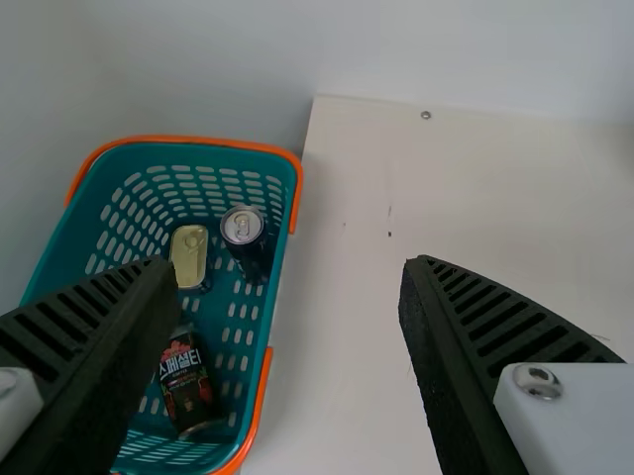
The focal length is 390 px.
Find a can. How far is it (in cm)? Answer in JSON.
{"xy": [243, 225], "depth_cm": 48.0}
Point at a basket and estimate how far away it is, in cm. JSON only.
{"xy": [153, 185], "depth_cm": 55.8}
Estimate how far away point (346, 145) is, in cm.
54.7
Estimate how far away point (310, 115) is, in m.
0.57
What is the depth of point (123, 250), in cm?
52.7
